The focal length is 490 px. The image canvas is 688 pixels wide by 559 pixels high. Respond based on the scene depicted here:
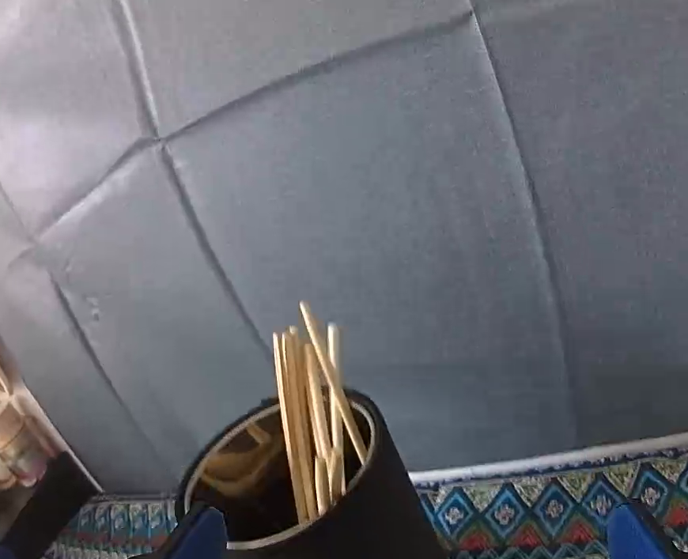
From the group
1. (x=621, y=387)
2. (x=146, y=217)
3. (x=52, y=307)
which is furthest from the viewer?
(x=52, y=307)

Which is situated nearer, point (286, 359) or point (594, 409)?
point (286, 359)

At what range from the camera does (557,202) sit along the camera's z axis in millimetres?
251

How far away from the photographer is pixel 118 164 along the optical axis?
12.77 inches

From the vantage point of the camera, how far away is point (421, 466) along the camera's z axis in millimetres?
372

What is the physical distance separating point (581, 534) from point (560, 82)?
285 millimetres

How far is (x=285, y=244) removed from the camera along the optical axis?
1.027ft

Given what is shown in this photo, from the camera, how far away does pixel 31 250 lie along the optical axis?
0.395 meters

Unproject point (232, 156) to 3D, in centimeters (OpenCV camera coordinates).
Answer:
(-7.1, -7.9, 29.7)

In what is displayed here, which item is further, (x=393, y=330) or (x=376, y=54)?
(x=393, y=330)

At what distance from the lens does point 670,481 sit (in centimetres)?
26.3

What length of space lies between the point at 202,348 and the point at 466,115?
10.20 inches

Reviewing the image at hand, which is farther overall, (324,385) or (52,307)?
(52,307)

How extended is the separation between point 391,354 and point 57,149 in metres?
0.312

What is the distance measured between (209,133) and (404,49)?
13.0cm

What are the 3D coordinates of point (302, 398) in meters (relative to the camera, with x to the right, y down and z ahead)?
(-0.022, 0.060, 0.245)

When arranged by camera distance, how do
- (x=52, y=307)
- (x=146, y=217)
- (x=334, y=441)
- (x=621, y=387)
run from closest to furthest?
1. (x=334, y=441)
2. (x=621, y=387)
3. (x=146, y=217)
4. (x=52, y=307)

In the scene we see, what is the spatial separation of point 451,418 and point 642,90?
256 mm

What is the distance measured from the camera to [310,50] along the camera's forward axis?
25.8 centimetres

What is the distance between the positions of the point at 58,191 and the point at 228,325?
0.628ft

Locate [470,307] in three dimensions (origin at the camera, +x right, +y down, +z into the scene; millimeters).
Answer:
(78, 17, 295)

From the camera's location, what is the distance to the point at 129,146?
1.036ft

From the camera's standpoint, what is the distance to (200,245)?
333mm
